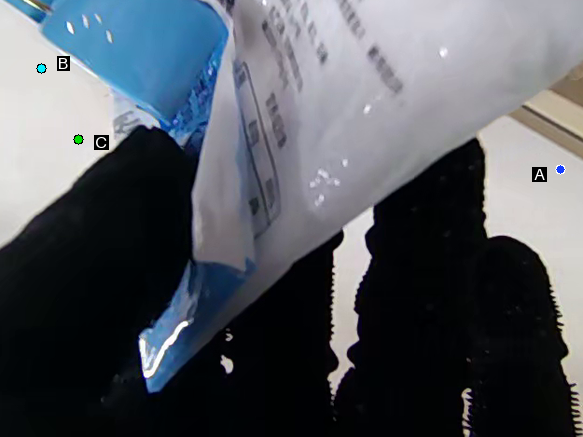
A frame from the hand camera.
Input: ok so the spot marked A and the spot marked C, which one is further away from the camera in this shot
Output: the spot marked C
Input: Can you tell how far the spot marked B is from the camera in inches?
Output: 30.8 inches
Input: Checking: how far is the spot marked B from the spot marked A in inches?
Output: 29.1 inches
